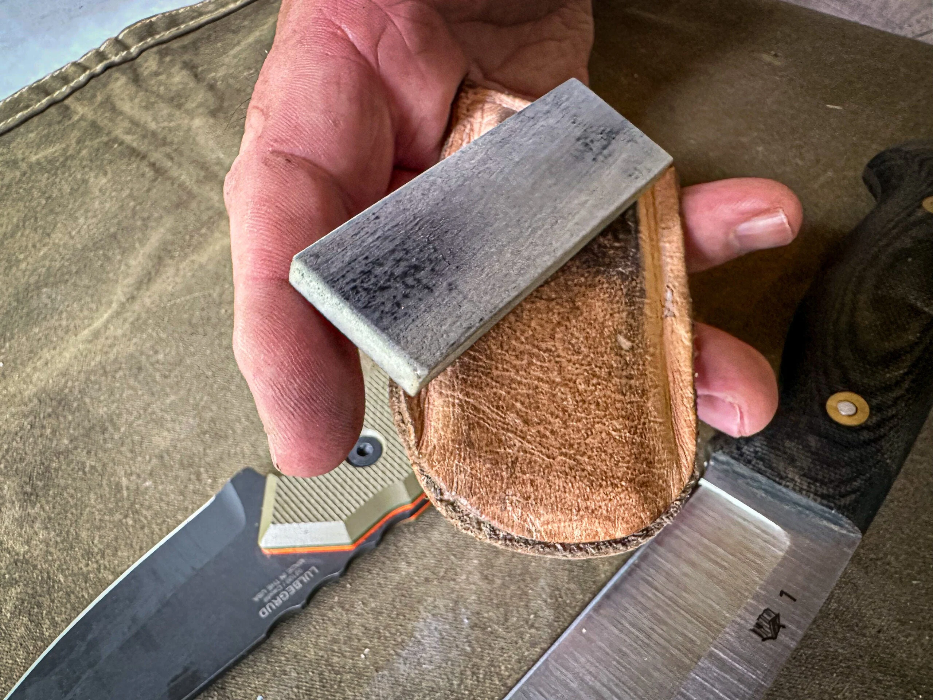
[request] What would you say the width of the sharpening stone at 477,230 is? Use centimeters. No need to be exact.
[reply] 3 centimeters
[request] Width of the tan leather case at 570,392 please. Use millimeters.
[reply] 59 millimeters
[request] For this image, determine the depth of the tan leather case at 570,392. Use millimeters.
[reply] 150 millimeters
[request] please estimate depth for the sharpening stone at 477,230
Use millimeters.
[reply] 152 millimeters
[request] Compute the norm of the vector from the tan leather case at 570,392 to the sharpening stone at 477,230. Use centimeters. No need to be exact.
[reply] 4 centimeters
